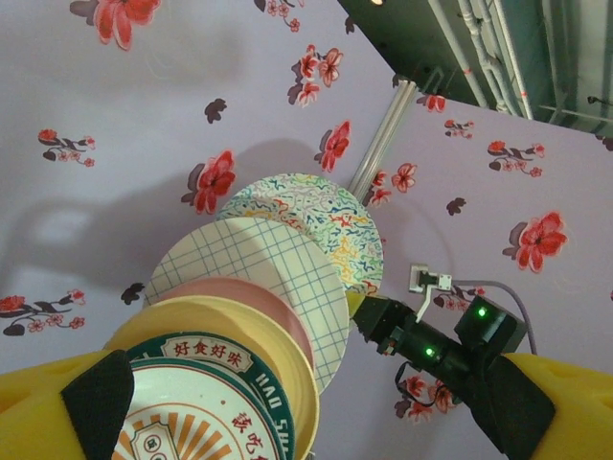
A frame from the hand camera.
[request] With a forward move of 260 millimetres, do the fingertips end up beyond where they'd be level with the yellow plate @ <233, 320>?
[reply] Yes.
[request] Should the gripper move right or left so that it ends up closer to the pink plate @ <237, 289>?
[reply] left
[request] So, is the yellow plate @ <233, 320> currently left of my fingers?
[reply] Yes.
